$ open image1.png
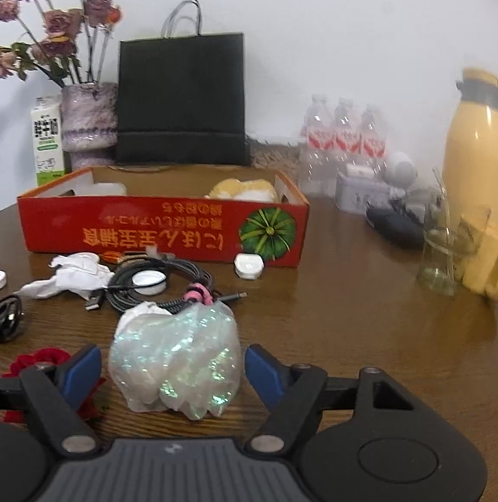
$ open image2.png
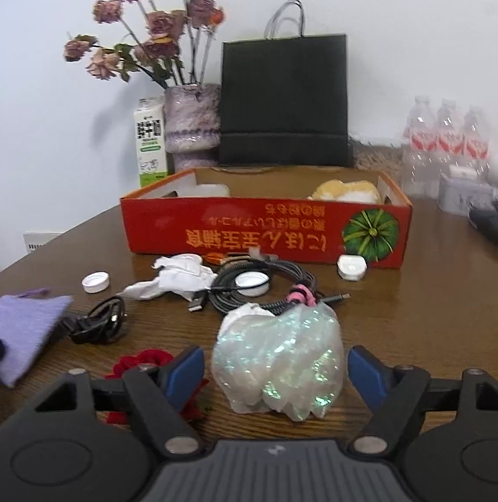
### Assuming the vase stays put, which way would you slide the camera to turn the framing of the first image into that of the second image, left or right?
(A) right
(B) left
B

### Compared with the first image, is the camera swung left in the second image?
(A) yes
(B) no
A

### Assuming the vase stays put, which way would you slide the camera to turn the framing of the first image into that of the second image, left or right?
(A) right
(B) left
B

